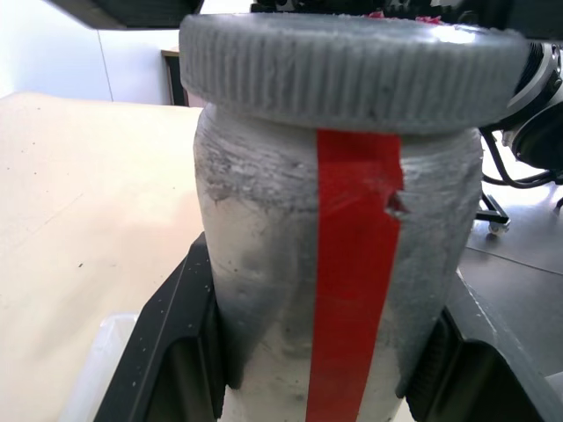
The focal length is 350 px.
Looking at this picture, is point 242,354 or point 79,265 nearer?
point 242,354

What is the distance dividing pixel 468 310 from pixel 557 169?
28.5 cm

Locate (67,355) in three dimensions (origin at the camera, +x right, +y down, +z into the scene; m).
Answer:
(-0.138, 0.092, 0.220)

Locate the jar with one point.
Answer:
[339,289]

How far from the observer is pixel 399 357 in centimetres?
6.1

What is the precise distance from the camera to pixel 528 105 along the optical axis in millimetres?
237

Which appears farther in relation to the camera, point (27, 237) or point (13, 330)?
point (27, 237)

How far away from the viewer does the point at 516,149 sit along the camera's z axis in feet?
0.859

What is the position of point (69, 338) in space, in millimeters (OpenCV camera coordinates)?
(-144, 86, 232)

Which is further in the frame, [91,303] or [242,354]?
[91,303]

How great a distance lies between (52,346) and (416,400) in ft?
0.802

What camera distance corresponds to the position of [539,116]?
0.241 metres

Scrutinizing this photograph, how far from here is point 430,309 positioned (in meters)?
0.058

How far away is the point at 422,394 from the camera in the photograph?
0.065 metres

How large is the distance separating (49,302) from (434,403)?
286mm

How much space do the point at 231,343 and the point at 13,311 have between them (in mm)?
271

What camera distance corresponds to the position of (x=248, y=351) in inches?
2.47

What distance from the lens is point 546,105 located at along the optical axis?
0.237 metres
